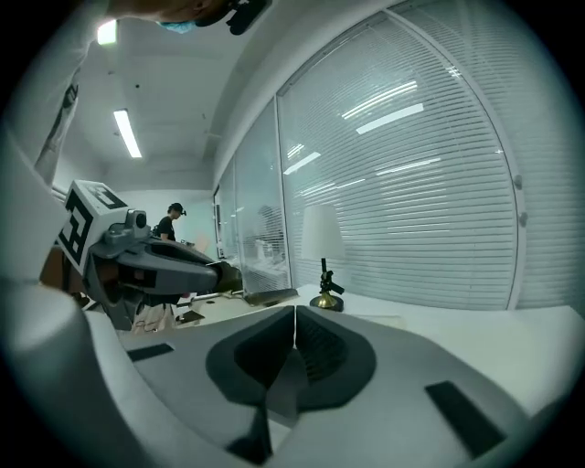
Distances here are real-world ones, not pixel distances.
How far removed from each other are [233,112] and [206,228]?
2.738m

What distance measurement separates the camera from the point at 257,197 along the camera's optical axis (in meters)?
1.277

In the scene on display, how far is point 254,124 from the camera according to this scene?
128.2 centimetres

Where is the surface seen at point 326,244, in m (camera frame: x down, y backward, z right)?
(0.026, -0.421, 0.103)

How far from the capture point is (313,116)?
678 mm

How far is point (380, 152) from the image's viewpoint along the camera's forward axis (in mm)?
446

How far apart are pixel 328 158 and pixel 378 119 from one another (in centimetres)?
29.8

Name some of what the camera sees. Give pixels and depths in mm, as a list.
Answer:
- lamp (323, 252): 420 mm

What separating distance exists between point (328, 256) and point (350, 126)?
1.998ft

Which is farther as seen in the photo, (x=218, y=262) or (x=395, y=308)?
(x=395, y=308)

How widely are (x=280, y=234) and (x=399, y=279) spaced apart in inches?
30.73

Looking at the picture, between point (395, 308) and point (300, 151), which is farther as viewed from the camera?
point (300, 151)

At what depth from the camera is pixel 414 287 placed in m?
0.389

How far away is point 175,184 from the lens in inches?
109.04

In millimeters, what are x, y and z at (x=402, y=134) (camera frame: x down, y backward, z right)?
(-380, -365, 408)

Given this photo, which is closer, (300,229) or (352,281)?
(352,281)

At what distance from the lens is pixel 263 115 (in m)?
1.120

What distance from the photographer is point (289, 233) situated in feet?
3.031
